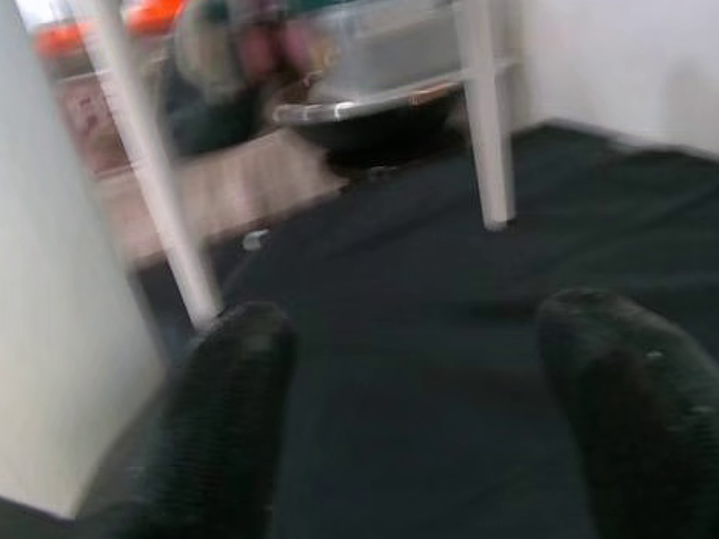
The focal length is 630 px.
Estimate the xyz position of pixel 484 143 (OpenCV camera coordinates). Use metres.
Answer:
(0.160, -0.162, 0.797)

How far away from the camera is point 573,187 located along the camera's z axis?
876 mm

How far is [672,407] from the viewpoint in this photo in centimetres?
6.8

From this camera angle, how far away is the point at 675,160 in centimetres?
86.1

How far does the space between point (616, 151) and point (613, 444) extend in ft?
3.130

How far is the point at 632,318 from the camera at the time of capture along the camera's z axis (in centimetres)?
8.6

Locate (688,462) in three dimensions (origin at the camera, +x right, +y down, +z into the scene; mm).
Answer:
(34, 20, 64)

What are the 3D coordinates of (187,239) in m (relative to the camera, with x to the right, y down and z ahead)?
(-0.199, -0.035, 0.732)

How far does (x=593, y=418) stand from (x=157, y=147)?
2.106ft

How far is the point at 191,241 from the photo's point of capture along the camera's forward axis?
29.15 inches

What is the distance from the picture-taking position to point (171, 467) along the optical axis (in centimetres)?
6.6

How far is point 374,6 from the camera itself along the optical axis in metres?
1.065

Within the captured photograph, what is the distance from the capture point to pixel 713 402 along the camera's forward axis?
0.219 ft

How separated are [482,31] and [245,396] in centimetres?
71.0

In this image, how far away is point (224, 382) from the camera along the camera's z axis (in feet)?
0.253
